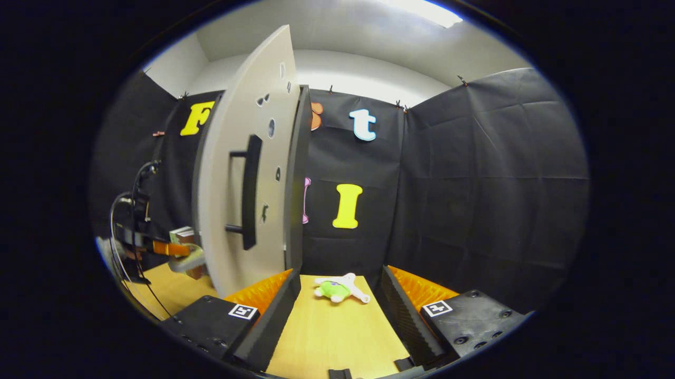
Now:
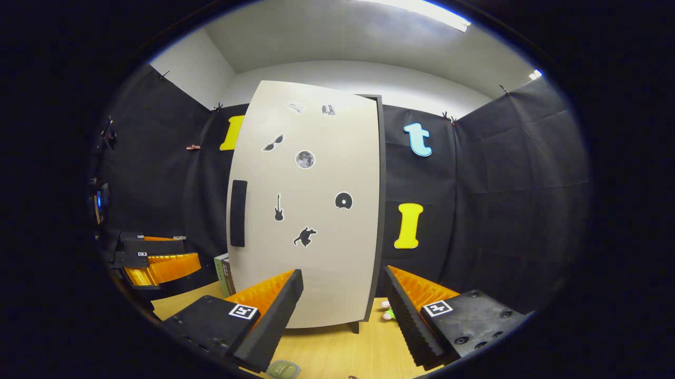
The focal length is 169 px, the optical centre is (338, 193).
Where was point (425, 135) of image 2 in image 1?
[371, 120]
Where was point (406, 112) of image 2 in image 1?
[356, 99]
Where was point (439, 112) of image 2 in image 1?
[392, 100]
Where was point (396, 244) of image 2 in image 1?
[335, 223]
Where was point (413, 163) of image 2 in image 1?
[355, 147]
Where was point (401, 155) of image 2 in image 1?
[343, 139]
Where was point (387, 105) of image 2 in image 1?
[336, 92]
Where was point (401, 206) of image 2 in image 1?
[339, 186]
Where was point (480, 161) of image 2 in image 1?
[425, 147]
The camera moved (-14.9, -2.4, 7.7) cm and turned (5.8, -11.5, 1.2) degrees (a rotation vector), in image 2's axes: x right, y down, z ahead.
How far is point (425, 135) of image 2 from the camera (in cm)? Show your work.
In image 1: (371, 120)
Lens distortion: too large to triangulate
Depth ≈ 94.7 cm
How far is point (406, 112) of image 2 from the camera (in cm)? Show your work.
In image 1: (356, 99)
Lens distortion: too large to triangulate
Depth ≈ 96.1 cm
